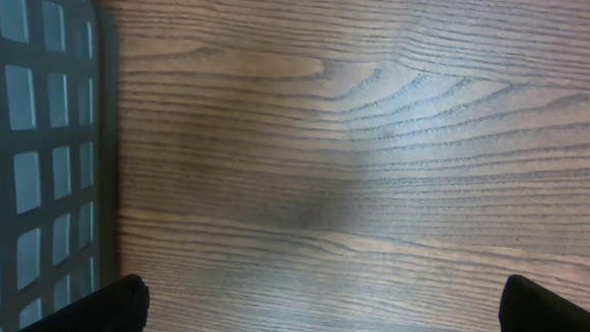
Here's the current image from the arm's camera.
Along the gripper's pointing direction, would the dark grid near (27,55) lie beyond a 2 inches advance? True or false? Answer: True
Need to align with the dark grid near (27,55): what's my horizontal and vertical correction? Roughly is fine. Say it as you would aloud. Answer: Five inches to the left, two inches up
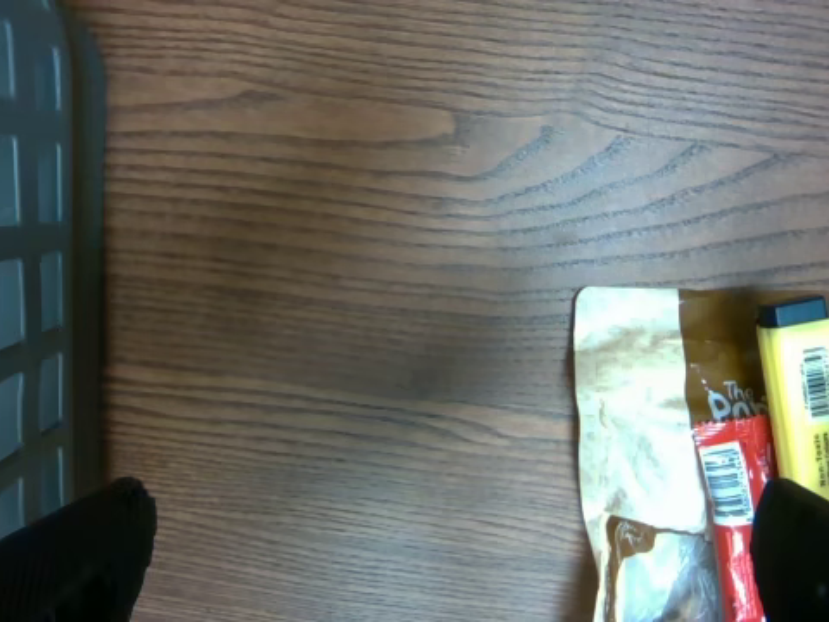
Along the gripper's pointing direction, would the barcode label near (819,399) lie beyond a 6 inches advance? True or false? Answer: False
